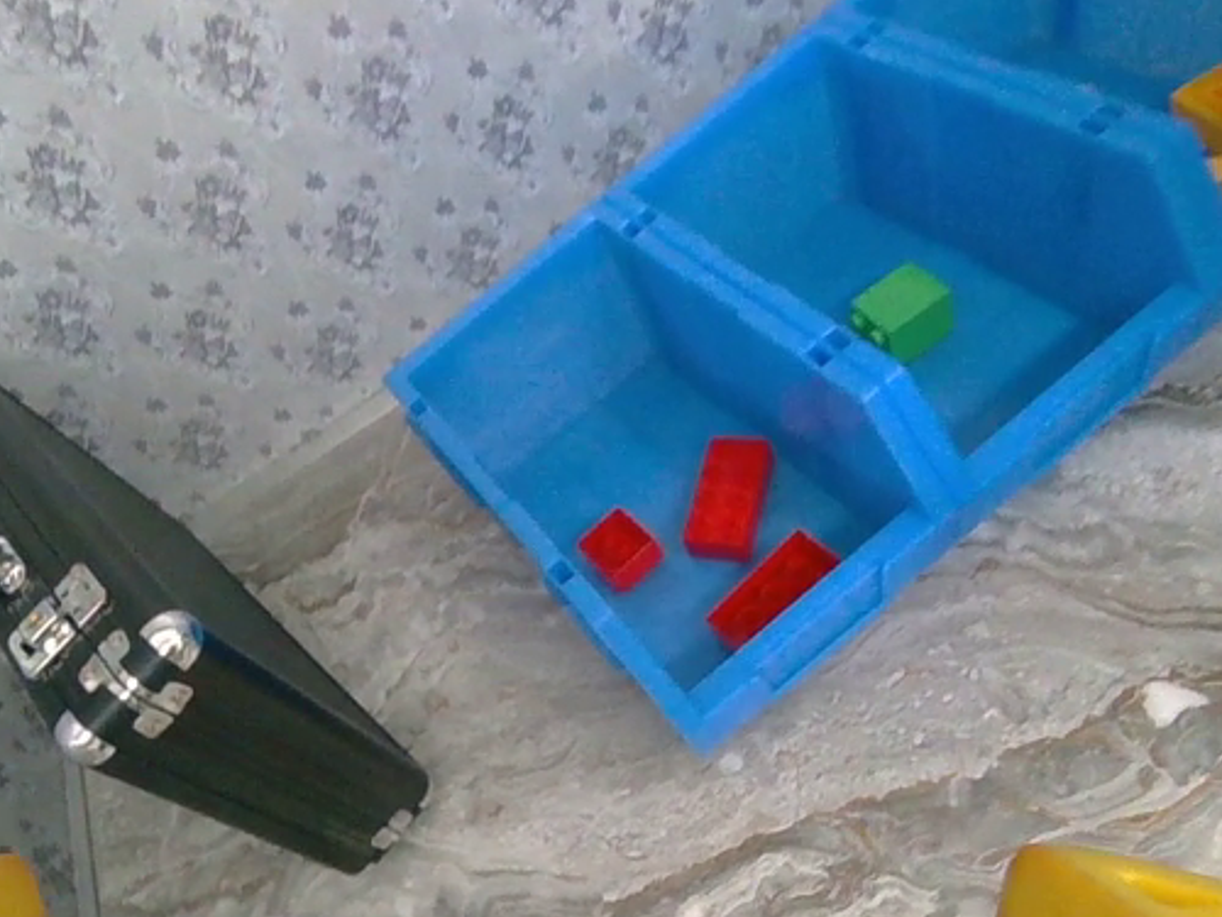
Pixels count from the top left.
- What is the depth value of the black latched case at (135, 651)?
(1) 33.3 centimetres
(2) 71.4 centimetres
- 1
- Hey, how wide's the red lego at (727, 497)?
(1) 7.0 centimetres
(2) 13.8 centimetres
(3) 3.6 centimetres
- 3
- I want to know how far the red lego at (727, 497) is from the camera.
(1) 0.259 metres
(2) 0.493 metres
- 2
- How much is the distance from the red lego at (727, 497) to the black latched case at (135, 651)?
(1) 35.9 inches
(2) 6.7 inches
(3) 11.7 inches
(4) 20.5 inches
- 3
